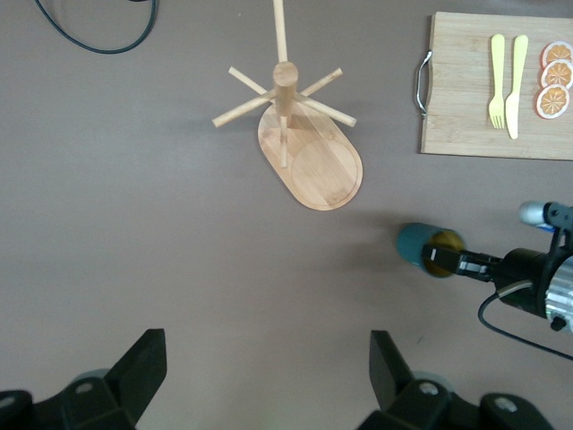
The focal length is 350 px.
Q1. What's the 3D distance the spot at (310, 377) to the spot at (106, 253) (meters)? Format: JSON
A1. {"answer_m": 0.458}

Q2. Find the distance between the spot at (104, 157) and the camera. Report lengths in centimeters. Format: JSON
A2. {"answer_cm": 62.3}

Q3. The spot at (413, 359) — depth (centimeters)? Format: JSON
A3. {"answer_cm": 68.0}

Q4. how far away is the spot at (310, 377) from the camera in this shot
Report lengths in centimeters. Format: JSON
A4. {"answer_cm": 68.0}

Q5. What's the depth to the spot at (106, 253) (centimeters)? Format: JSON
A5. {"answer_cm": 64.3}

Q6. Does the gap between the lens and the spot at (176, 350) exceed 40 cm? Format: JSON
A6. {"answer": true}

